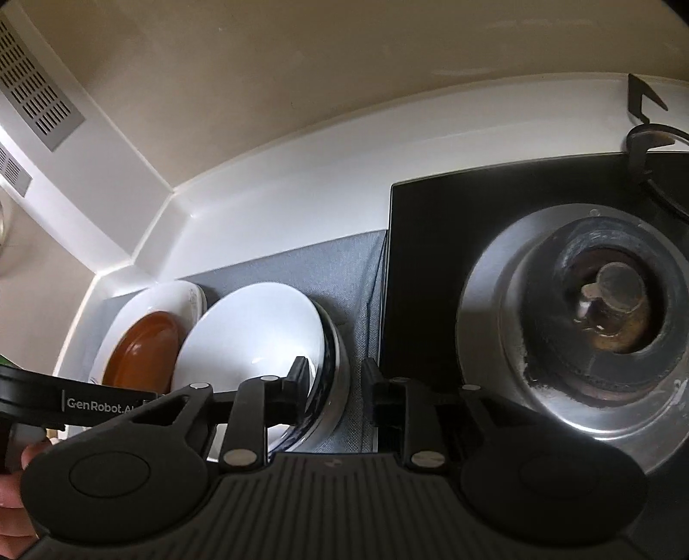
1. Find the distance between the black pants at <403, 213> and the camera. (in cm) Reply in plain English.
No black pants in view, so I can't say.
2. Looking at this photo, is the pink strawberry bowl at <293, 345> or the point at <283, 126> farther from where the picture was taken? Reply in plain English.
This image doesn't seem to have a pink strawberry bowl in it.
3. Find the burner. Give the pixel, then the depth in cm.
<612, 302>, 13.3 cm
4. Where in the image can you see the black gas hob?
<431, 241>
